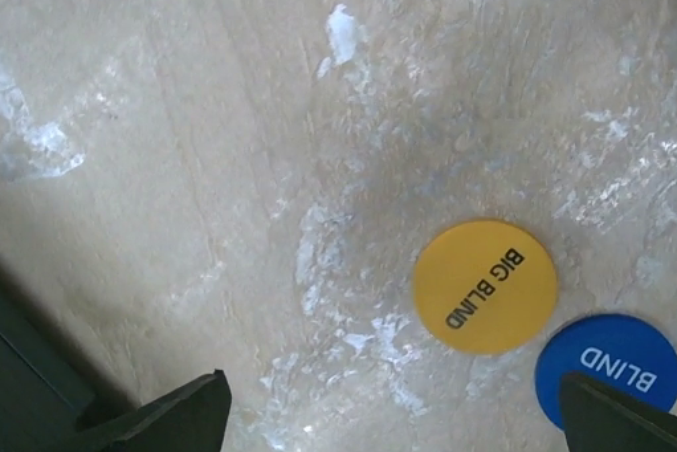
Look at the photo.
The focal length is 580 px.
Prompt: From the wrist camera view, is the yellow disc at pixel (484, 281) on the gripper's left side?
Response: no

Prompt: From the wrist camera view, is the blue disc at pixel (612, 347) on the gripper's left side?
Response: no

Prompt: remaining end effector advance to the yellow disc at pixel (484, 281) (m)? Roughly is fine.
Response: ~0.05m

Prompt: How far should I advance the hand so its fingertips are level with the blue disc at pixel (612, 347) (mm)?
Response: ~33mm

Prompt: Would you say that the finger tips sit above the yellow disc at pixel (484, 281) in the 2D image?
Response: no

